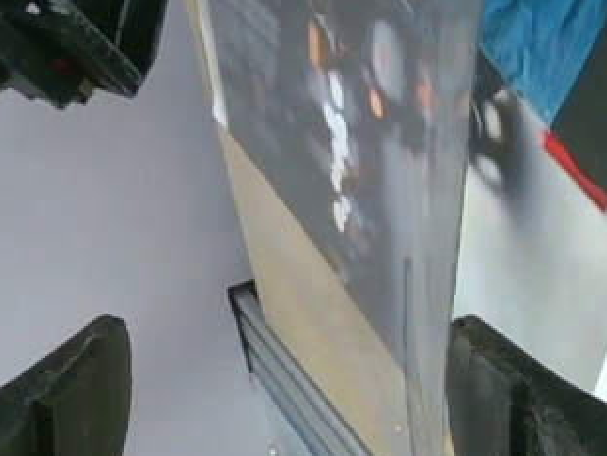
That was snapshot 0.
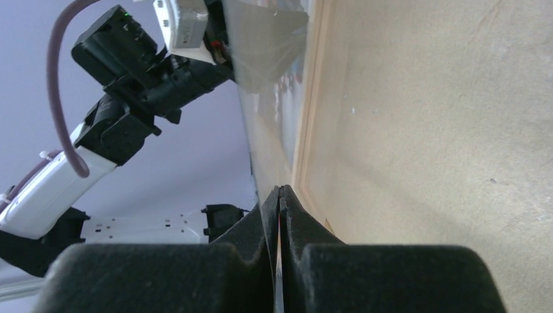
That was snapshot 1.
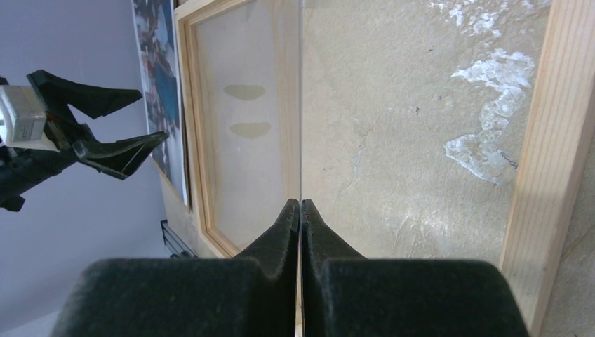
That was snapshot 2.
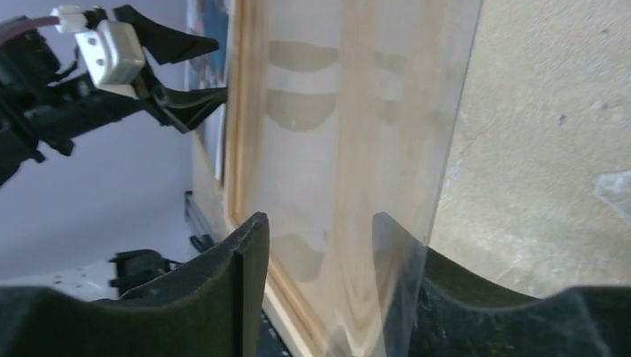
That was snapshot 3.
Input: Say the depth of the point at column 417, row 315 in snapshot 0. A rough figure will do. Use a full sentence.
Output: From where the picture was taken, the point at column 417, row 315 in snapshot 0 is about 0.29 metres away.
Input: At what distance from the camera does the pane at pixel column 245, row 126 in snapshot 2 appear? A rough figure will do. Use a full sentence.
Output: The pane at pixel column 245, row 126 in snapshot 2 has a depth from the camera of 0.34 metres.
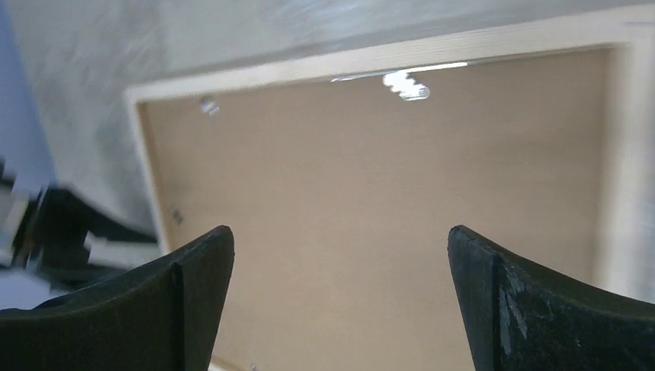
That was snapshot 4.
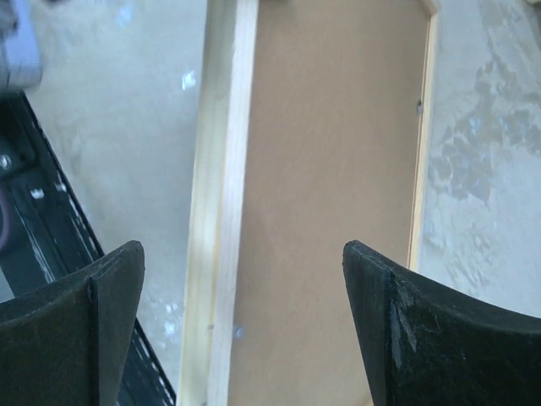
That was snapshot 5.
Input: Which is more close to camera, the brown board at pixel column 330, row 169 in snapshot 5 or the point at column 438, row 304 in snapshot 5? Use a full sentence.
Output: Looking at the brown board at pixel column 330, row 169 in snapshot 5 and the point at column 438, row 304 in snapshot 5, the camera sits closer to the point at column 438, row 304 in snapshot 5.
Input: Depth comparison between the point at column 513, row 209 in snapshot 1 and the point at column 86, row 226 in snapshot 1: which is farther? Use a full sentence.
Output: Between the point at column 513, row 209 in snapshot 1 and the point at column 86, row 226 in snapshot 1, the greater distance from the camera belongs to the point at column 86, row 226 in snapshot 1.
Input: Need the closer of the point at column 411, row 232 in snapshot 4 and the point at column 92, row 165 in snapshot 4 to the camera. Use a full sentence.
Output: Weighing the point at column 411, row 232 in snapshot 4 against the point at column 92, row 165 in snapshot 4 for camera distance, the nearer is the point at column 411, row 232 in snapshot 4.
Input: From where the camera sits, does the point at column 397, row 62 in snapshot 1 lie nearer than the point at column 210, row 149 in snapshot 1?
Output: yep
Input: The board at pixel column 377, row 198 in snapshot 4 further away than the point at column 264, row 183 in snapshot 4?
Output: nope
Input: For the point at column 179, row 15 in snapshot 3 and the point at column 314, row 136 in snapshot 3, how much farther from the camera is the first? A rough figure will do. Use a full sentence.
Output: The offset in depth of the point at column 179, row 15 in snapshot 3 relative to the point at column 314, row 136 in snapshot 3 is 0.43 metres.
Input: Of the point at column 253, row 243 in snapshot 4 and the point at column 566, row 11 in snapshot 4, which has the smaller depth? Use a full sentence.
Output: Between the point at column 253, row 243 in snapshot 4 and the point at column 566, row 11 in snapshot 4, the one closer to the camera is the point at column 566, row 11 in snapshot 4.
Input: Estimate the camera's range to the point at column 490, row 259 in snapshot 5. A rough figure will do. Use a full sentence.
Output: The z-distance from the camera to the point at column 490, row 259 in snapshot 5 is 0.45 metres.
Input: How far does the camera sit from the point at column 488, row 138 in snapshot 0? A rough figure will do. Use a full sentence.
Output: From where the picture was taken, the point at column 488, row 138 in snapshot 0 is about 0.21 metres away.
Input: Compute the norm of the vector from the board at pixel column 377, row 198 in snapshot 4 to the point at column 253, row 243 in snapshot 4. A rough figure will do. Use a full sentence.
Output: As the crow flies, the board at pixel column 377, row 198 in snapshot 4 to the point at column 253, row 243 in snapshot 4 is 0.15 metres.
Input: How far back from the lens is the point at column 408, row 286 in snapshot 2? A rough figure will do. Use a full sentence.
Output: The camera is separated from the point at column 408, row 286 in snapshot 2 by 0.03 metres.
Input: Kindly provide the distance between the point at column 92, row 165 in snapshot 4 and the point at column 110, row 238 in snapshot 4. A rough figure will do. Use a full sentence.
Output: In the real scene, the point at column 92, row 165 in snapshot 4 and the point at column 110, row 238 in snapshot 4 are separated by 0.15 metres, point to point.
